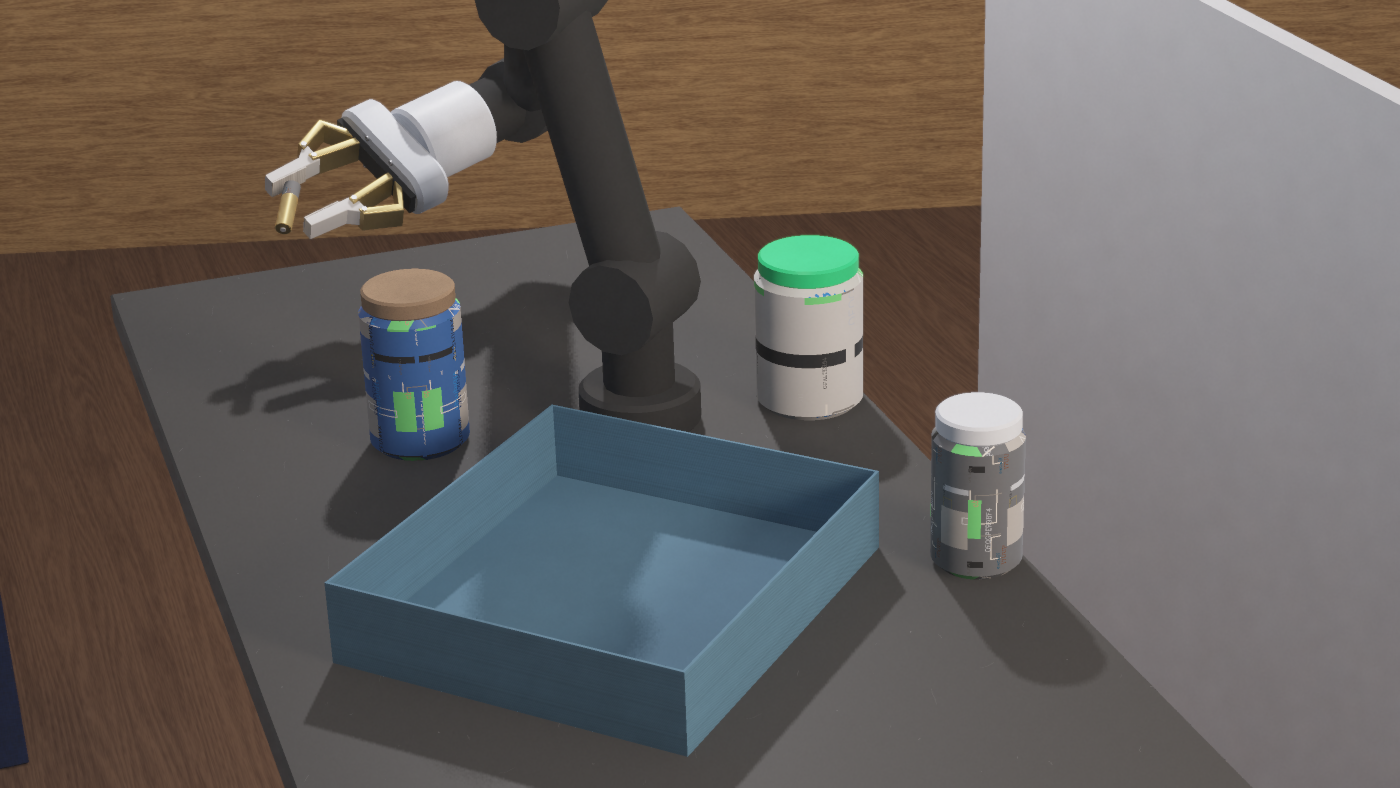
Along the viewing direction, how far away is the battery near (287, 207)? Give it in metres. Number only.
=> 2.13
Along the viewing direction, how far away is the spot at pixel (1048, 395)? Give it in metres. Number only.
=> 2.55
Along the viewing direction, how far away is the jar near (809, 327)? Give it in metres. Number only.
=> 2.01
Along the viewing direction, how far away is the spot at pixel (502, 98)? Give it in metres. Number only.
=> 2.23
